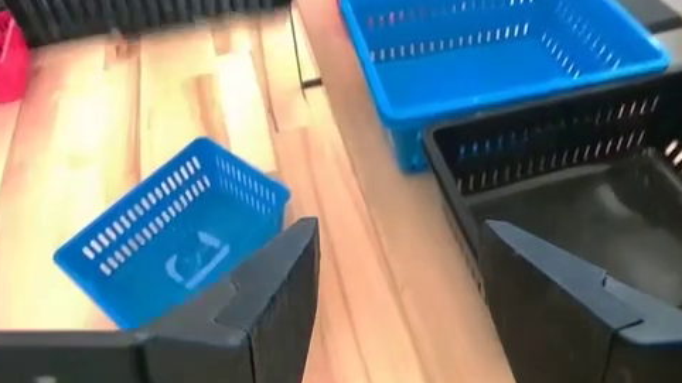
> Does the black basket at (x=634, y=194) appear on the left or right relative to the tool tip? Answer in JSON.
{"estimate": "right"}
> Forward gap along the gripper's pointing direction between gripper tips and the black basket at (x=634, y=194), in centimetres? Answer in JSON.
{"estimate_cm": 12}
